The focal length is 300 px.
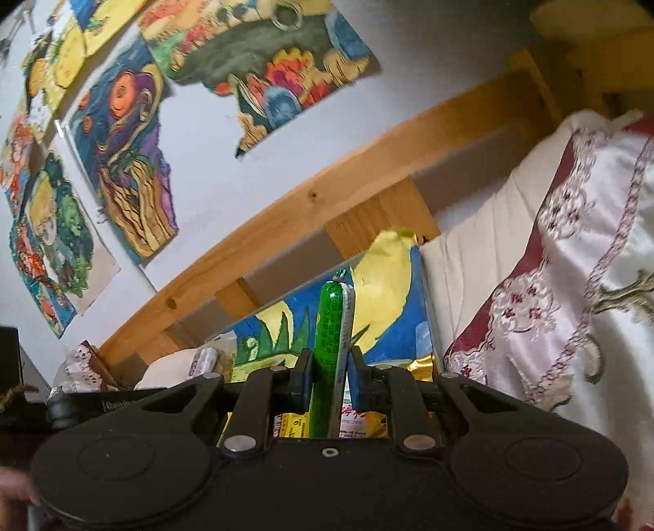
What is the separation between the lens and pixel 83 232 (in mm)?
481

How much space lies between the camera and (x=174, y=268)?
0.489 meters

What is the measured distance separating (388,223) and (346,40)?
260 millimetres

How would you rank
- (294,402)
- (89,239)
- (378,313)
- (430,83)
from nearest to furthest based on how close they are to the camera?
(294,402), (378,313), (430,83), (89,239)

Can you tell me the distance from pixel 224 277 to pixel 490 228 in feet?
1.088

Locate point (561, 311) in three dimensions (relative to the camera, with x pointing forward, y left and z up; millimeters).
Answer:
(143, -136, -18)

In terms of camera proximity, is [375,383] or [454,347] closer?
[375,383]

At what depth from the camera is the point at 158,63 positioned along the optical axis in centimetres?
33.8

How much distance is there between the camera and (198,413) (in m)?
0.066

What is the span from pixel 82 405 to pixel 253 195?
0.361 metres

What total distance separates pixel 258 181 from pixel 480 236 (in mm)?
309

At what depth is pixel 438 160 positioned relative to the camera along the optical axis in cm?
31.4

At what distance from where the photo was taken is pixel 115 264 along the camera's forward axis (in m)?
0.502

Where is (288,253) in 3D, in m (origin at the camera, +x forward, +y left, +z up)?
(0.389, 0.054, 0.036)

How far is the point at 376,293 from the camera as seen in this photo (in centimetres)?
31.2

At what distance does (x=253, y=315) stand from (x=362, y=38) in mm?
409

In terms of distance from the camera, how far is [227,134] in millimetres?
387

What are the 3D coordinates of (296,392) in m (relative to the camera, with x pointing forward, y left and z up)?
(0.095, 0.011, -0.036)

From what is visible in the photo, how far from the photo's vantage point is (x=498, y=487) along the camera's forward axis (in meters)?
0.038

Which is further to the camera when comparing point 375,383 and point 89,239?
point 89,239

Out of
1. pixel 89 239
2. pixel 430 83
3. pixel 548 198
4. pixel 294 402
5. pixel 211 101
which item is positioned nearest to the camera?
pixel 294 402

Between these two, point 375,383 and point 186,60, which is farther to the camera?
point 186,60

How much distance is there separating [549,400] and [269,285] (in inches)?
13.90
